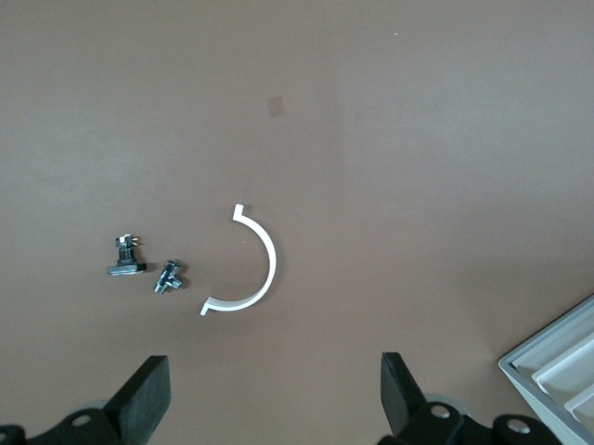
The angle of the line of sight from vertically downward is 7 degrees.
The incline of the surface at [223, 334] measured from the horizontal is 0 degrees.
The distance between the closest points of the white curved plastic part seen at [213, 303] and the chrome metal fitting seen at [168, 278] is 4.8 centimetres.
